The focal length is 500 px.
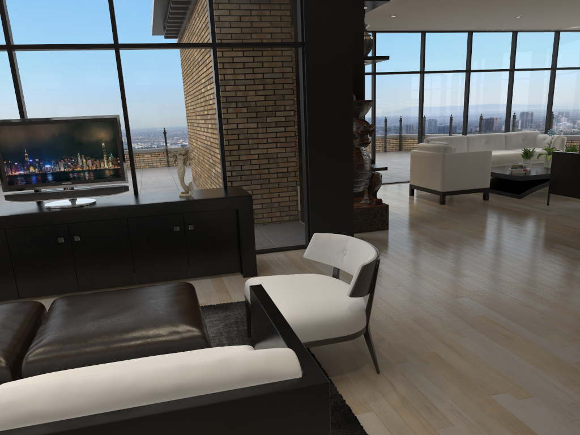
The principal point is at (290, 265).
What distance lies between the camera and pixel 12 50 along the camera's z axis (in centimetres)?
420

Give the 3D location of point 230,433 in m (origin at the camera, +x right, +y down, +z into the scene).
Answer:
(-0.14, 0.41, 1.22)

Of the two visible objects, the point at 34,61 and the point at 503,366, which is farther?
the point at 34,61

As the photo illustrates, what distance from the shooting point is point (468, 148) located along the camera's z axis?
9653mm

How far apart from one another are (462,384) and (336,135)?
3162mm

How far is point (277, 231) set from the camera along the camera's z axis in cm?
529

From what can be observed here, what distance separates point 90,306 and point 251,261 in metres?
2.01

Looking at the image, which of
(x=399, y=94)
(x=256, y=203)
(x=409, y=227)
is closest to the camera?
(x=256, y=203)

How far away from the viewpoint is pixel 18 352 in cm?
230

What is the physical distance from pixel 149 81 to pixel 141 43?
32 centimetres

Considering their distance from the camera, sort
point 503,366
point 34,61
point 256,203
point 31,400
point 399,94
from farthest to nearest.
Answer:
point 399,94 > point 256,203 > point 34,61 > point 503,366 > point 31,400

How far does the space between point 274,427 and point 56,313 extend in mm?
1769

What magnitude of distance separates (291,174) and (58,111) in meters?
2.24

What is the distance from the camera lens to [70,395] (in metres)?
1.17

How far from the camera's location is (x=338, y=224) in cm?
535

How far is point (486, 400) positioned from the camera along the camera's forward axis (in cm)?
247

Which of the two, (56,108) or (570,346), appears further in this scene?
(56,108)

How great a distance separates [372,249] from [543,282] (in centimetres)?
210

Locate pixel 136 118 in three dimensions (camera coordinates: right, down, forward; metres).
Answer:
(-1.42, -1.36, 4.63)

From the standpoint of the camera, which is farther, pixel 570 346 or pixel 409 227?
pixel 409 227

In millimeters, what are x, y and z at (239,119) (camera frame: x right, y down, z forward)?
(-494, -1426, 4877)

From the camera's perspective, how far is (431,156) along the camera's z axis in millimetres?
7522

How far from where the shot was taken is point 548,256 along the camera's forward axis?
473 centimetres
